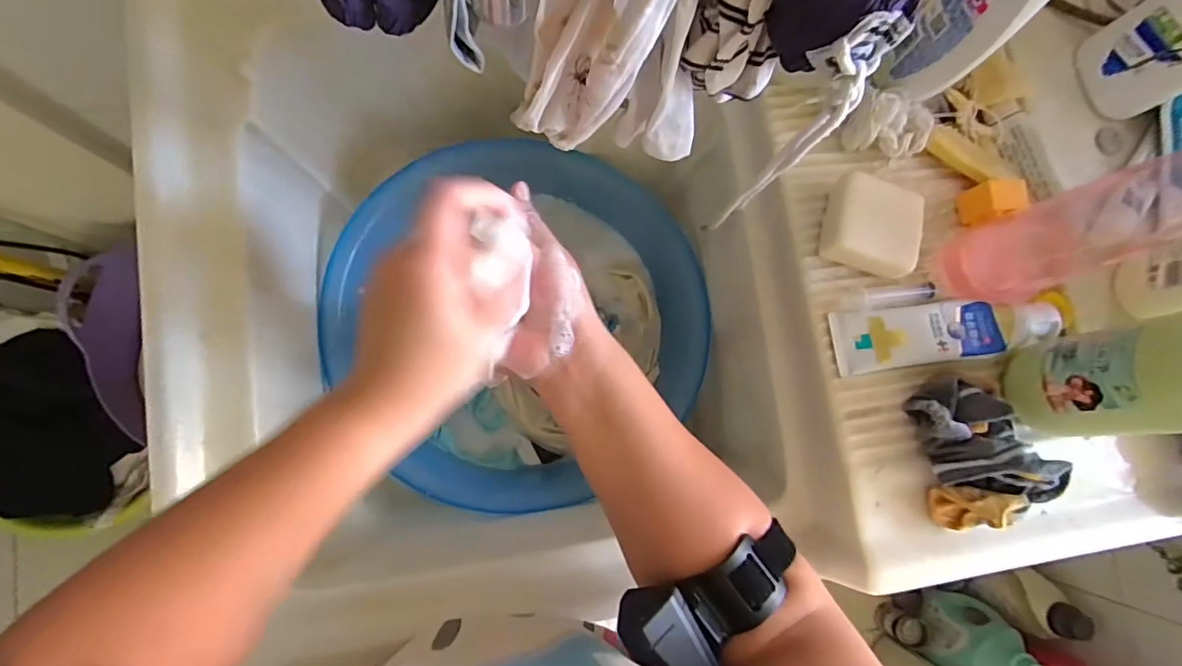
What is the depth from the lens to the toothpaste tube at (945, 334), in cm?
39.0
